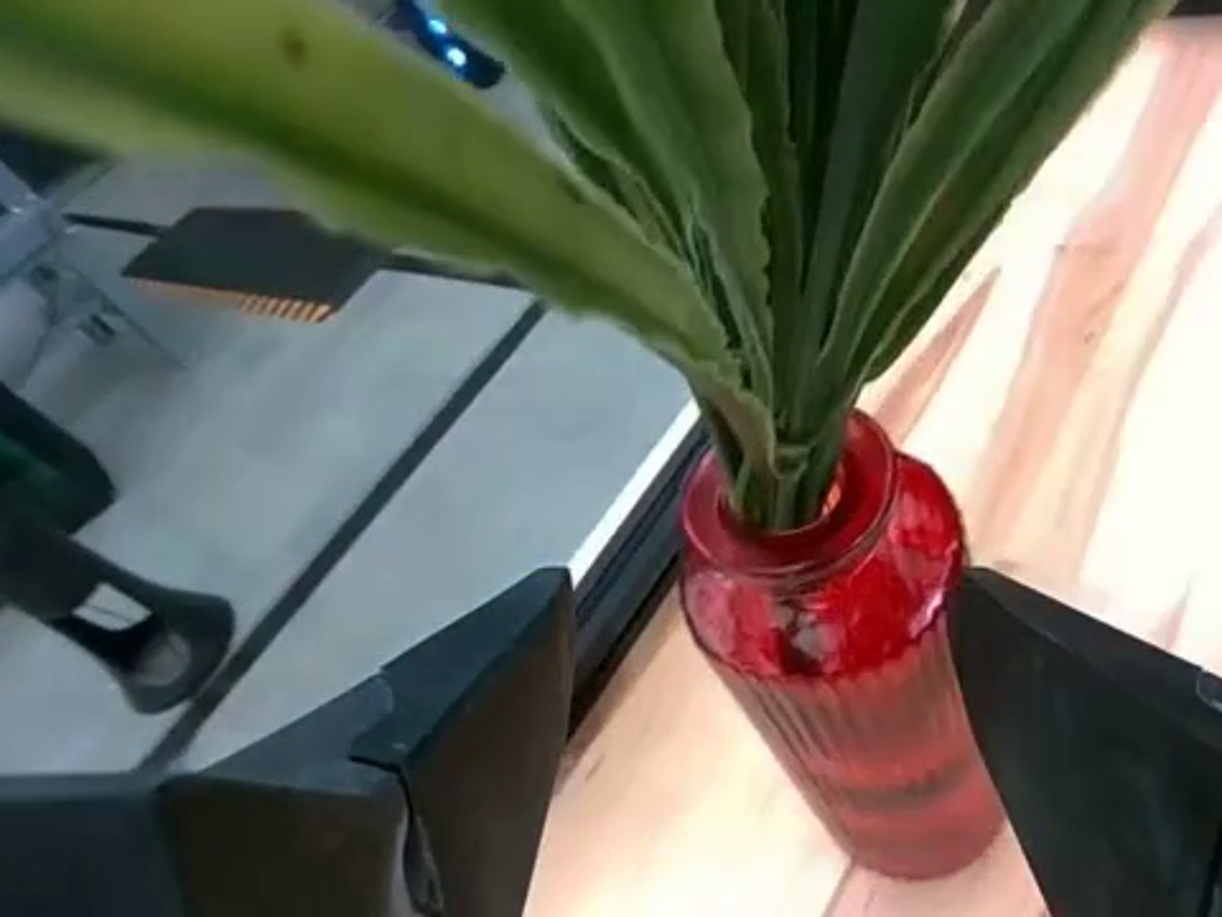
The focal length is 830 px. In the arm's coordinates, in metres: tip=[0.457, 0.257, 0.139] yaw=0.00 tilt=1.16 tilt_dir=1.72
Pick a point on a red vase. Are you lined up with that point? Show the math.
Red vase: pixel (843, 635)
Where the gripper would land if lowered straight down: (813, 715)
Offset right in the image ≈ 0.008 m
Offset up in the image ≈ 0.009 m
Image right, in the arm's axes = (cos(yaw), sin(yaw)) = (cos(0.00), sin(0.00)) = (1.000, 0.000)
Image up, in the arm's axes = (-sin(yaw), cos(yaw)) = (0.000, 1.000)
Move = offset right × image right + offset up × image up = 0.008 × (1.000, 0.000) + 0.009 × (0.000, 1.000) = (0.008, 0.009) m
Goal = tip + move = (0.457, 0.257) + (0.008, 0.009) = (0.465, 0.266) m
Length of the move = √(0.008² + 0.009²) = 0.012 m
Lined up (within 0.02 m)? 0.012 < 0.02, so yes
